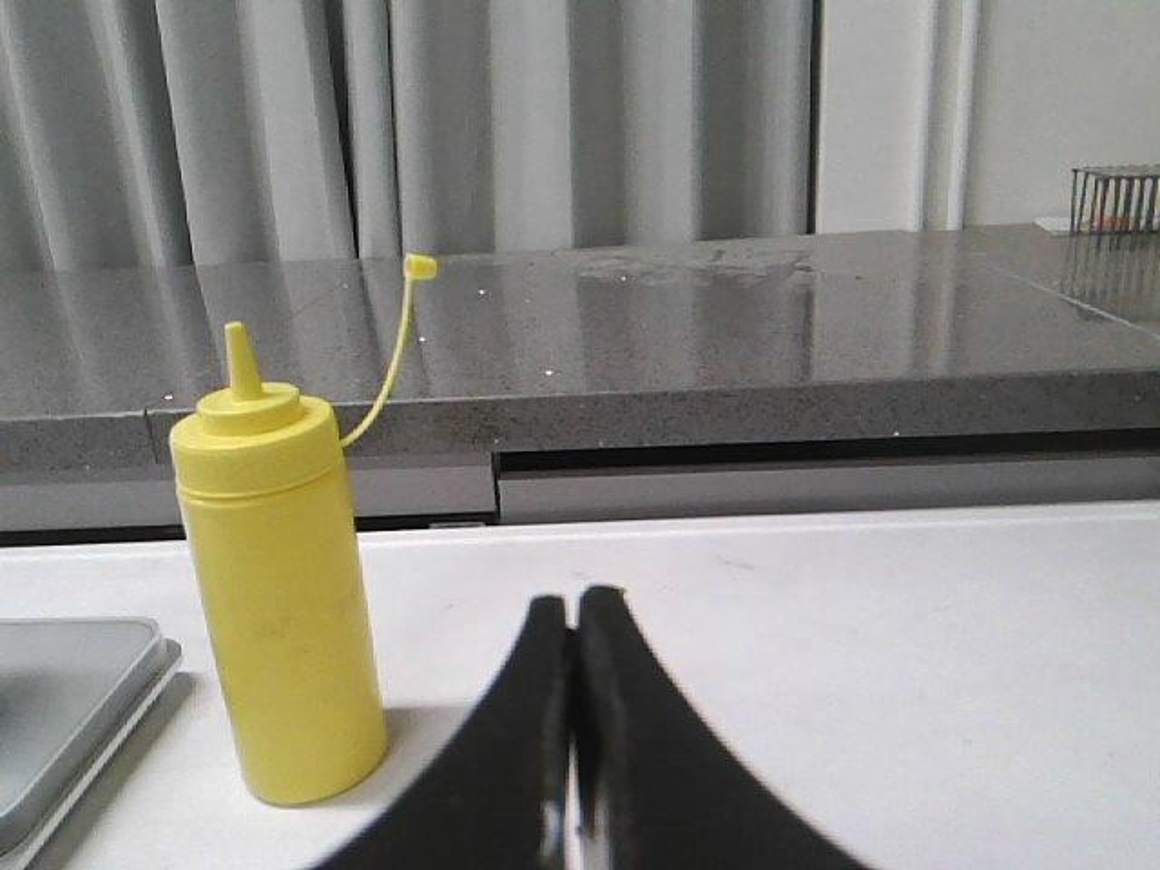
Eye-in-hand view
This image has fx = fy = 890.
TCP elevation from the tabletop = 203 millimetres
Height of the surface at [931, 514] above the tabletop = 0 millimetres
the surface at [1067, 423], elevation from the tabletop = 60 millimetres
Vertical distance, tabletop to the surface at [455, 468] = 41 millimetres
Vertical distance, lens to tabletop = 271 millimetres
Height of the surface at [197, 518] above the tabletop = 133 millimetres
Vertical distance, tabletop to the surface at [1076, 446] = 33 millimetres
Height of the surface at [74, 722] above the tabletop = 35 millimetres
